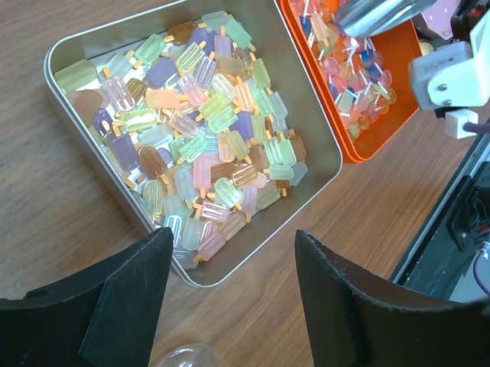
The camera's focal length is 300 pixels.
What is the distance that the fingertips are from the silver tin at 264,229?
Something like 0.111 m.

